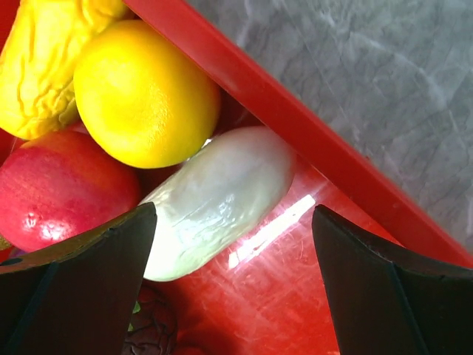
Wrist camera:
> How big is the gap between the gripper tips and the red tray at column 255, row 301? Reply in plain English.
Straight-line range from the fingertips to the red tray at column 255, row 301: 11.5 cm.
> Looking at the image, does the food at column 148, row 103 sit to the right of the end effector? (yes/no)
No
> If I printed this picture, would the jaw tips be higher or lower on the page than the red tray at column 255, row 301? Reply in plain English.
The jaw tips are higher in the picture.
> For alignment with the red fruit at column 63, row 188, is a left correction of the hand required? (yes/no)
Yes
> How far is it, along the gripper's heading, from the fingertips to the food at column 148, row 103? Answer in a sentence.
Along the tool axis, the food at column 148, row 103 sits beyond the tool tip by 2.6 cm.
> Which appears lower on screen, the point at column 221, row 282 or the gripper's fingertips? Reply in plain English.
The point at column 221, row 282 is lower in the shot.
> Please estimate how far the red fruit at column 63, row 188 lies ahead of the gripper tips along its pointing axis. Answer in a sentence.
For the fingertips to be even with the red fruit at column 63, row 188, the arm must advance 1.1 cm.
